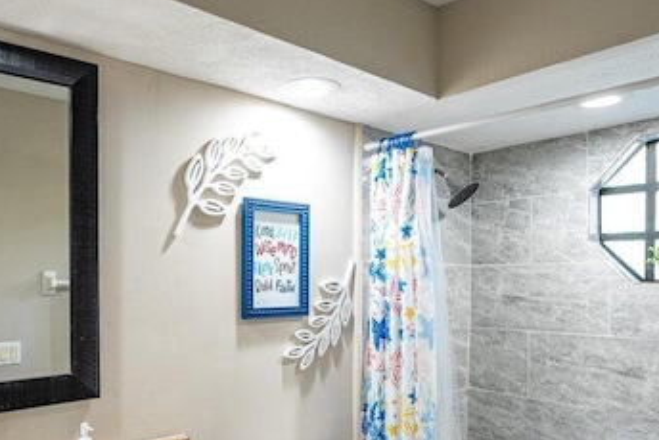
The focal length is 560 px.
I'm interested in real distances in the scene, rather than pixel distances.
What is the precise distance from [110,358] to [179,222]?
1.53 feet

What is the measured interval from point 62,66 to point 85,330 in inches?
28.2

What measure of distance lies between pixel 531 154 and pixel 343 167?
3.32ft

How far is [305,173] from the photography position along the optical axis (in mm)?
2125

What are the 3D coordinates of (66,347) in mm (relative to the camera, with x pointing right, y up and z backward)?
(-717, -346, -1407)

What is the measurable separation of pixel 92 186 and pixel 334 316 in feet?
3.47

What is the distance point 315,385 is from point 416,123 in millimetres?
1146

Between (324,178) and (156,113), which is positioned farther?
(324,178)

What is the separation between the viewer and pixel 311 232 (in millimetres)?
2126

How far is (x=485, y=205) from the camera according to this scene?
9.56 feet

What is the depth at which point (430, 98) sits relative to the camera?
6.67 feet

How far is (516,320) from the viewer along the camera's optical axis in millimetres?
2734

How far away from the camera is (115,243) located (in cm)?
156

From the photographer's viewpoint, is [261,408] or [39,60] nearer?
[39,60]

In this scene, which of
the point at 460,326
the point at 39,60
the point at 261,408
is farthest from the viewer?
the point at 460,326

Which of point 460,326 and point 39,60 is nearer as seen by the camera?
point 39,60

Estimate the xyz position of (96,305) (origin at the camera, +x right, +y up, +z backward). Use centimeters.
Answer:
(-65, -24, -147)

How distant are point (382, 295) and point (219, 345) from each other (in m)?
0.70

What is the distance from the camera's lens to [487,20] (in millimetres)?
1934

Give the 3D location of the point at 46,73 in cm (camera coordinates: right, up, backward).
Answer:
(-75, 38, -145)

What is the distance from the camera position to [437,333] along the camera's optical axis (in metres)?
2.09

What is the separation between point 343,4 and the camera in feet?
5.65

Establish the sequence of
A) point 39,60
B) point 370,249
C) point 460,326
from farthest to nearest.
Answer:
point 460,326
point 370,249
point 39,60
